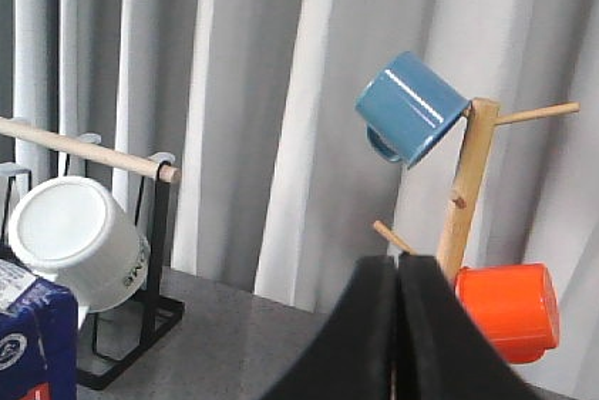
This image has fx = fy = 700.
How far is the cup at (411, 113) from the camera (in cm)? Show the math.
Physical span ≈ 7.0 cm
Opposite edges: (374, 77), (437, 139)
Span in pixels = √((437 - 374)² + (139 - 77)²) = 88 px
Depth = focal length × physical span / span in pixels = 700 × 7.0 / 88 = 55.7 cm
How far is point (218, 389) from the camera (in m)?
0.606
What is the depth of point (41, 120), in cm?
77.5
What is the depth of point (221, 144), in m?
0.736
